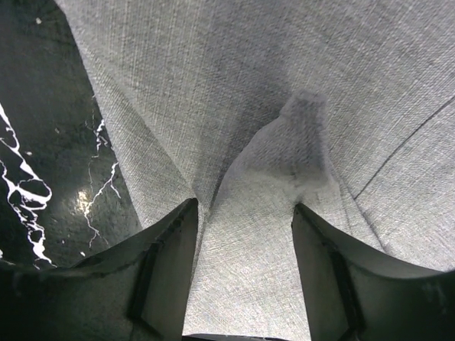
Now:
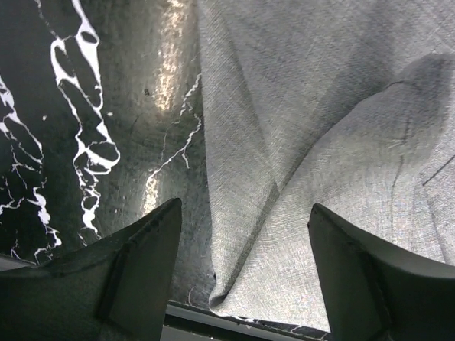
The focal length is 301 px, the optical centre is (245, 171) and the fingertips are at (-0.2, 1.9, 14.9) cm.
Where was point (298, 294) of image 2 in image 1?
[253, 310]
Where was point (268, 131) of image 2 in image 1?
[177, 163]
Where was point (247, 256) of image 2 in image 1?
[192, 280]
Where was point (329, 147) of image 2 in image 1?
[235, 179]
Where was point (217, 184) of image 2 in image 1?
[143, 215]
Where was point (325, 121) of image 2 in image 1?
[233, 148]
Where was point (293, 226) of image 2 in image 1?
[227, 250]
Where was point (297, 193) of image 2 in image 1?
[221, 219]
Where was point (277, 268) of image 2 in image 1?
[226, 288]
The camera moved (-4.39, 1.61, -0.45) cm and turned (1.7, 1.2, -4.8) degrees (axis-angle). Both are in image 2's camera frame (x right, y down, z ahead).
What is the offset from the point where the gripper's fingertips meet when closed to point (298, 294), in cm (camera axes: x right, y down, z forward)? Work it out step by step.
Same point in image 1: (253, 310)
Lens distortion: small
Without the rotation = (253, 310) rotated by (-1.7, -1.2, 4.8) degrees = (235, 321)
Shift in x = 235 - 298 = -63 px
Pixels from centre = 235 - 245 = -10 px
Depth = (focal length * move right - pixels from centre * move ahead) / shift = (301 * (-4.39) - (-10) * (-0.45)) / (-63) = (-1321.39 - 4.5) / (-63) = -1325.89 / (-63) = 21.0 cm
Right of the camera = (x - centre x) * depth / focal length = (298 - 245) * 21.0 / 301 = 3.7 cm
Down from the camera = (y - centre y) * depth / focal length = (294 - 171) * 21.0 / 301 = 8.6 cm
Offset = (right, down, depth) - fingertips = (3.7, 8.6, 21.0) - (-0.2, 1.9, 14.9) = (3.9, 6.7, 6.1) cm
Is that point where the fingertips would close? no
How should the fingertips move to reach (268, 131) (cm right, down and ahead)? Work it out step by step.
Same point in image 1: (177, 163)
Lens distortion: small
Without the rotation = (177, 163) rotated by (-1.7, -1.2, 4.8) degrees = (171, 166)
Shift in x = 171 - 268 = -97 px
Pixels from centre = 171 - 245 = -74 px
Depth = (focal length * move right - pixels from centre * move ahead) / shift = (301 * (-4.39) - (-74) * (-0.45)) / (-97) = (-1321.39 - 33.3) / (-97) = -1354.69 / (-97) = 14.0 cm
Right of the camera = (x - centre x) * depth / focal length = (268 - 245) * 14.0 / 301 = 1.1 cm
Down from the camera = (y - centre y) * depth / focal length = (131 - 171) * 14.0 / 301 = -1.9 cm
Offset = (right, down, depth) - fingertips = (1.1, -1.9, 14.0) - (-0.2, 1.9, 14.9) = (1.3, -3.8, -0.9) cm
Is that point where the fingertips would close? no
